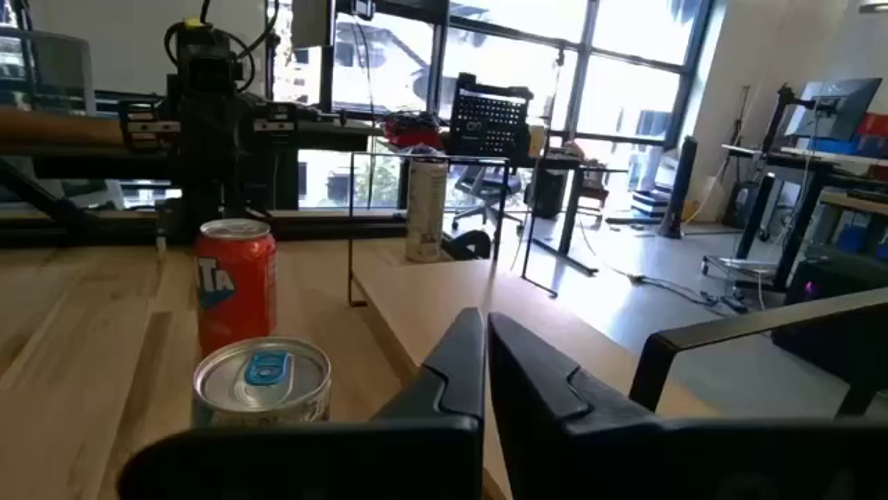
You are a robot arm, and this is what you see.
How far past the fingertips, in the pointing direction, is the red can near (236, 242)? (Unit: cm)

23.4 centimetres

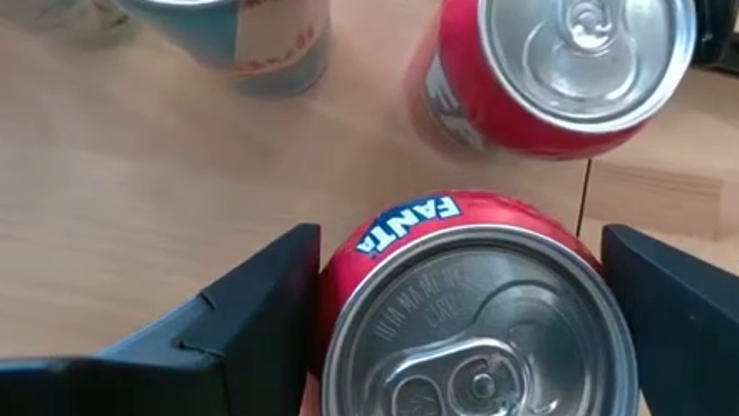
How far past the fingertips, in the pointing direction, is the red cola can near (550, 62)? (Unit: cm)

3.6 centimetres

